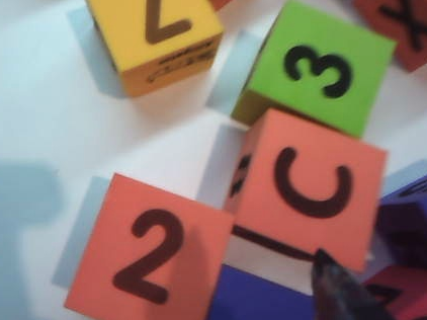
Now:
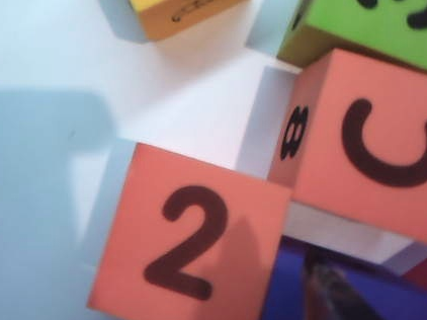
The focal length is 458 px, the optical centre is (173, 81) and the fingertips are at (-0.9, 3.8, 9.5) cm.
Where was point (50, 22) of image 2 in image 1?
[46, 77]
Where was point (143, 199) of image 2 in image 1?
[116, 219]
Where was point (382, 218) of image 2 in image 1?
[304, 241]
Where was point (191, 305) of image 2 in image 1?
[151, 308]
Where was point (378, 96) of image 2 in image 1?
[302, 146]
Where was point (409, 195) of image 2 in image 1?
[324, 224]
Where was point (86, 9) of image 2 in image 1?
[76, 69]
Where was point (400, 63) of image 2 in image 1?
[317, 122]
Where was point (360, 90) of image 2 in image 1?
[288, 141]
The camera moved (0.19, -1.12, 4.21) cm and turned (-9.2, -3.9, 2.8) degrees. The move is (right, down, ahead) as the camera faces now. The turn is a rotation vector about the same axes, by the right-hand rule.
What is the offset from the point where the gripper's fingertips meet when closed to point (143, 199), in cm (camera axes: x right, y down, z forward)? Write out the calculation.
Match in image 1: (116, 219)
Lens distortion: small
Corrected for the turn = (116, 219) rotated by (9.2, 3.9, -2.8) degrees = (154, 143)
Disparity in y = 143 - 199 = -56 px
Pixels from centre = 143 - 81 = 62 px
Depth = (focal length · move down - pixels from centre · move ahead) / disparity = (458 · (-1.12) - 62 · 4.21) / (-56) = (-512.96 - 261.02) / (-56) = -773.98 / (-56) = 13.8 cm
Right of the camera = (x - centre x) · depth / focal length = (143 - 173) · 13.8 / 458 = -0.9 cm
Down from the camera = (y - centre y) · depth / focal length = (199 - 81) · 13.8 / 458 = 3.6 cm
From the fingertips = (right, down, depth) - fingertips = (-0.9, 3.6, 13.8) - (-0.9, 3.8, 9.5) = (0.0, -0.2, 4.3) cm
Is that point where the fingertips would close? no
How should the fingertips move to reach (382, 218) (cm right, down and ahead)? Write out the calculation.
Match in image 1: (304, 241)
Lens distortion: small
Corrected for the turn = (304, 241) rotated by (9.2, 3.9, -2.8) degrees = (338, 158)
Disparity in y = 158 - 218 = -60 px
Pixels from centre = 158 - 81 = 77 px
Depth = (focal length · move down - pixels from centre · move ahead) / disparity = (458 · (-1.12) - 77 · 4.21) / (-60) = (-512.96 - 324.17) / (-60) = -837.13 / (-60) = 14.0 cm
Right of the camera = (x - centre x) · depth / focal length = (382 - 173) · 14.0 / 458 = 6.4 cm
Down from the camera = (y - centre y) · depth / focal length = (218 - 81) · 14.0 / 458 = 4.2 cm
From the fingertips = (right, down, depth) - fingertips = (6.4, 4.2, 14.0) - (-0.9, 3.8, 9.5) = (7.3, 0.4, 4.5) cm
Is that point where the fingertips would close? no
